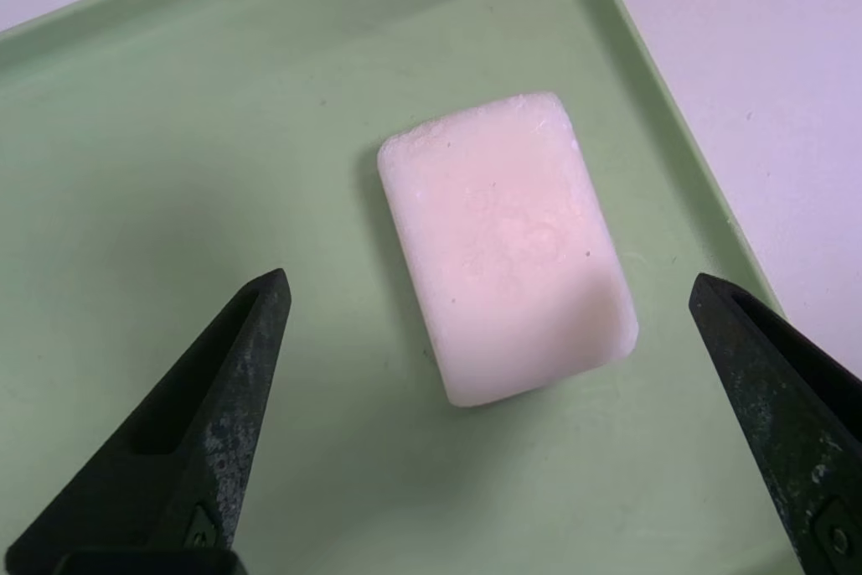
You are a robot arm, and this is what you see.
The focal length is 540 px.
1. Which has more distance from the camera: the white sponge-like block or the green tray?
The green tray is further away.
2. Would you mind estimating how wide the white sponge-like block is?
It's about 0.058m across.
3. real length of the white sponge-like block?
About 0.082m, I think.
